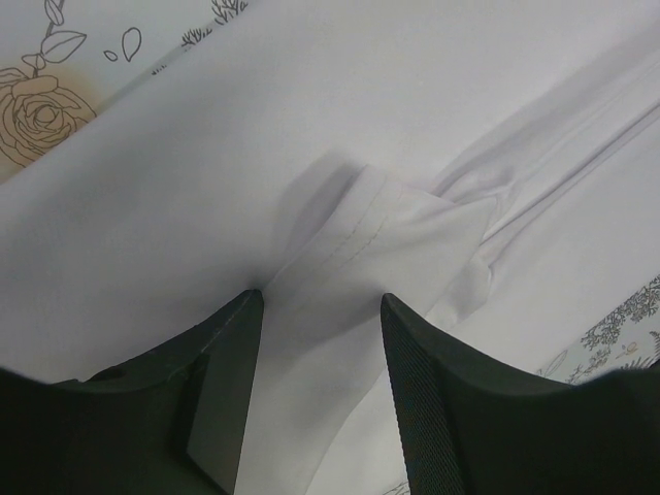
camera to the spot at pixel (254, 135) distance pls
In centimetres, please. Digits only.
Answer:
13.0
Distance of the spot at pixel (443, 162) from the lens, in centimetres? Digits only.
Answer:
15.8
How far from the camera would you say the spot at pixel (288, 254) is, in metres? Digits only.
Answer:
0.152
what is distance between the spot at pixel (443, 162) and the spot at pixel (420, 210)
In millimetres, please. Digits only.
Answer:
26
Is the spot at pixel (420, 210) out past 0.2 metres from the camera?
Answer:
No.
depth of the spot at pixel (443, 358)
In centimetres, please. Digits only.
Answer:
8.5
